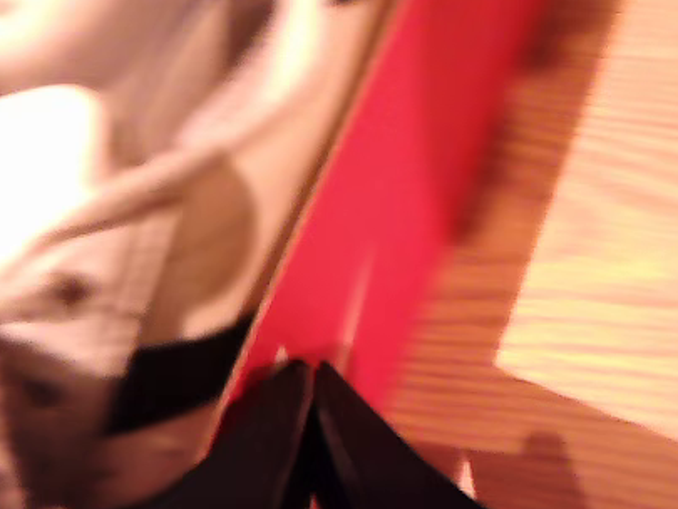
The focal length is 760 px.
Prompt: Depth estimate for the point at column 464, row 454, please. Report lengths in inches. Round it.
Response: 7 in

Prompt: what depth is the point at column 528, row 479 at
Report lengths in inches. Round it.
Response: 7 in

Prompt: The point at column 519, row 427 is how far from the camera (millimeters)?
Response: 184 mm

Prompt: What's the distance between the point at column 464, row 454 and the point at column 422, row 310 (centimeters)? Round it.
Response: 4 cm

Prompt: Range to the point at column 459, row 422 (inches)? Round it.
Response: 7 in

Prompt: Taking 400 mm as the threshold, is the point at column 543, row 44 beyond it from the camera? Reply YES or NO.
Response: NO

